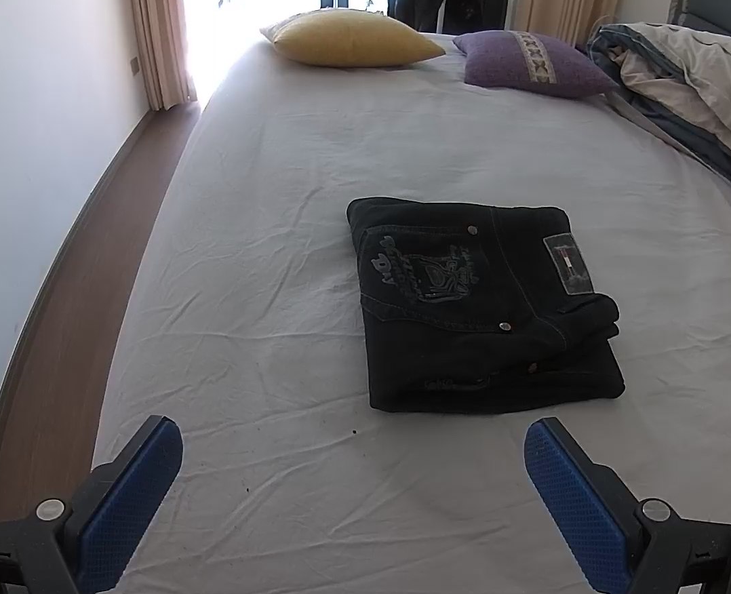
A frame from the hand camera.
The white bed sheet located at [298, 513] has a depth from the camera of 26 centimetres.
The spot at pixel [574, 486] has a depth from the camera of 8 centimetres.
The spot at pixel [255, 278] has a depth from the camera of 40 centimetres.
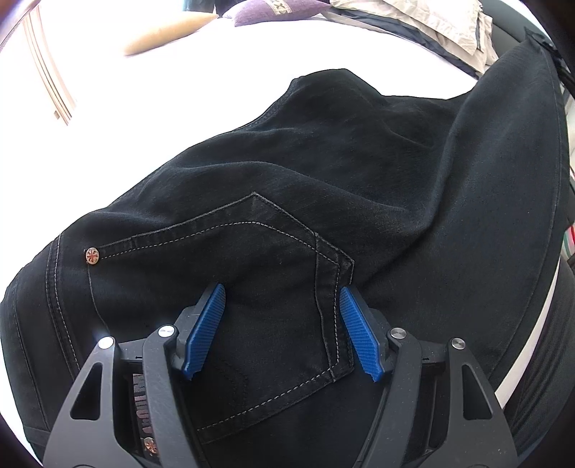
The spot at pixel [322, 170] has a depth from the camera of 14 centimetres.
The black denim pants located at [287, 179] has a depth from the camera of 12 centimetres.
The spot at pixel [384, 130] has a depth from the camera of 15 centimetres.
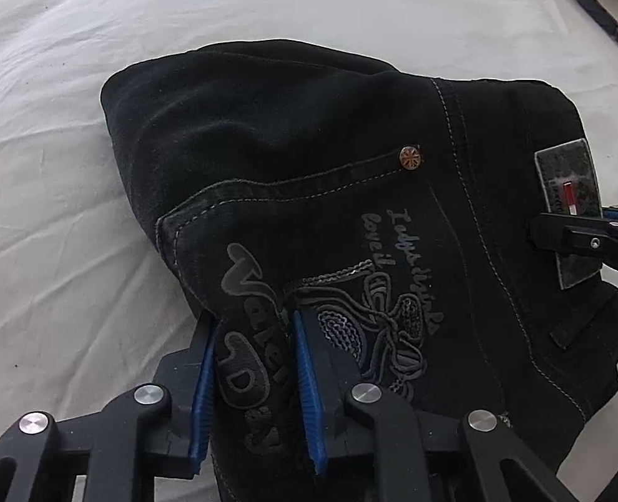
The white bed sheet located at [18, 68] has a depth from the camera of 16 centimetres.
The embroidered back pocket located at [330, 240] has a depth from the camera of 14 centimetres.
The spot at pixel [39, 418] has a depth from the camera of 6 centimetres.
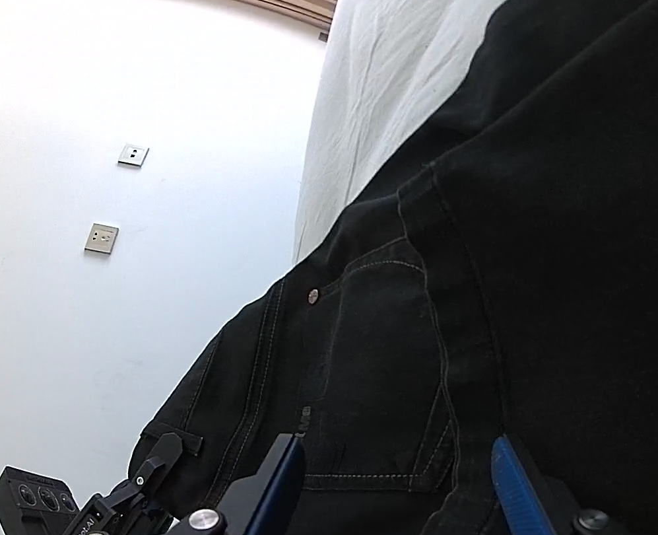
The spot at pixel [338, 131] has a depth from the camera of 42 centimetres.
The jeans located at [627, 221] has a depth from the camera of 9 centimetres.
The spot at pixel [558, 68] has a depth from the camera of 12 centimetres.
